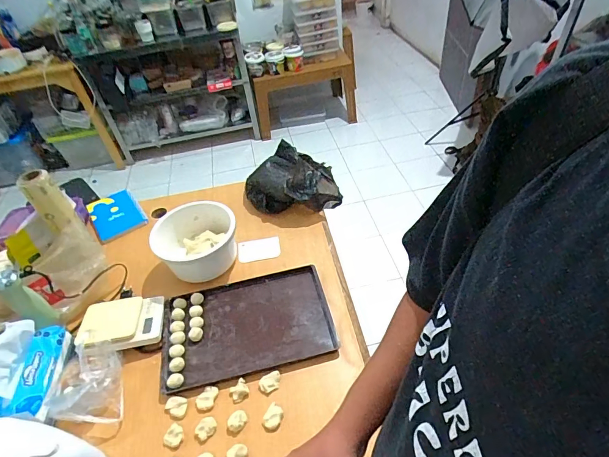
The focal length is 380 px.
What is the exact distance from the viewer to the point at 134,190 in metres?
2.63

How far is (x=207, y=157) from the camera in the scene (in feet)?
9.38

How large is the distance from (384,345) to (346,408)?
0.288ft

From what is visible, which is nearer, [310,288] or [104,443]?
[104,443]

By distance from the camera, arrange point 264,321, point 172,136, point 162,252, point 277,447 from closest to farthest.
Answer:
point 277,447
point 264,321
point 162,252
point 172,136

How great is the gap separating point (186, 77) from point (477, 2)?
1.94 metres

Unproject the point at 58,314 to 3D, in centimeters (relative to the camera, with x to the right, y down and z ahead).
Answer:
(-56.3, 19.7, 86.6)

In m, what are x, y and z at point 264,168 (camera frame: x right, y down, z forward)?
(-0.121, -0.180, 1.144)

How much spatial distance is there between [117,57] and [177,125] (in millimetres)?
544

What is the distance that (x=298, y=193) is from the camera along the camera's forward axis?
108.7 cm

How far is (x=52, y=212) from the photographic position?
888mm

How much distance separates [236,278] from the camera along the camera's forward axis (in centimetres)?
97.2

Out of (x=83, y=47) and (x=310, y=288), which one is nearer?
(x=310, y=288)

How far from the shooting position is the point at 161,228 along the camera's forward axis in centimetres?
100.9

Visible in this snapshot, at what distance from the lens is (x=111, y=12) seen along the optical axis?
2370 millimetres

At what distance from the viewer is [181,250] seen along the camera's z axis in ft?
3.35

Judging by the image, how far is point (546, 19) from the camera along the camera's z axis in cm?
181.4

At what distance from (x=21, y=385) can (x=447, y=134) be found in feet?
8.86

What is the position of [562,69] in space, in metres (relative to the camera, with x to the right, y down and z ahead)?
(0.163, -0.101, 0.239)

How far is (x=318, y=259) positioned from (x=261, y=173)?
13.44 inches

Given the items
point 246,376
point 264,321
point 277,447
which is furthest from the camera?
point 264,321

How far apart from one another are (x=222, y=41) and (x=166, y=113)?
0.65 metres

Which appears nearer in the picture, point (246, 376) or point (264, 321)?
point (246, 376)
